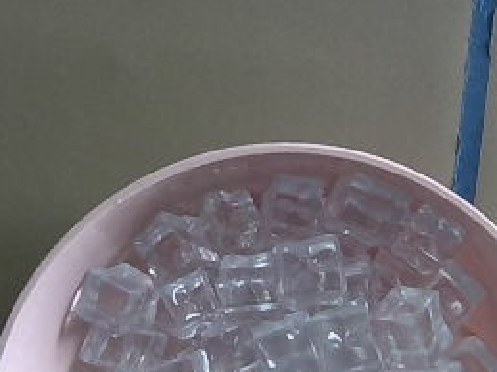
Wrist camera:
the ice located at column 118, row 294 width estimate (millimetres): 29
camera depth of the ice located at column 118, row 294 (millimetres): 339
